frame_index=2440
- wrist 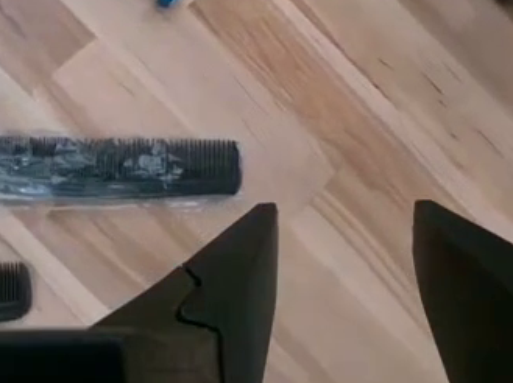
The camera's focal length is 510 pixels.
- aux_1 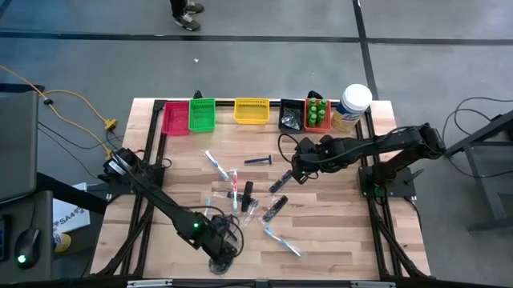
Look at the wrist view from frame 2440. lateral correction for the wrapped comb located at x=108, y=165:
left 10.7 cm
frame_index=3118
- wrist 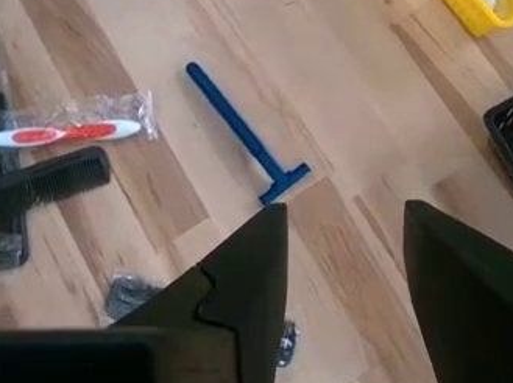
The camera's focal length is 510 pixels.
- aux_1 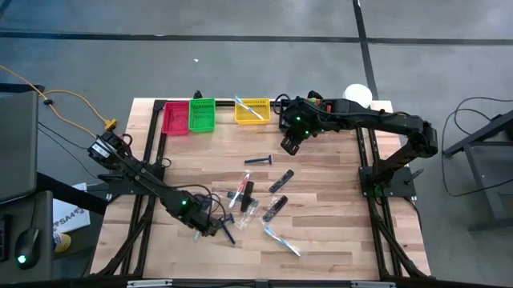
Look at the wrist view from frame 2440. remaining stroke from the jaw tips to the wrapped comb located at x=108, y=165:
12.9 cm
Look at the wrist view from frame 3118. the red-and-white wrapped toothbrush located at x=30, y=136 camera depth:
35.2 cm
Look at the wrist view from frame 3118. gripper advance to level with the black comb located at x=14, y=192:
21.3 cm
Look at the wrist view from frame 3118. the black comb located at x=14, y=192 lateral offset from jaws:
left 21.0 cm
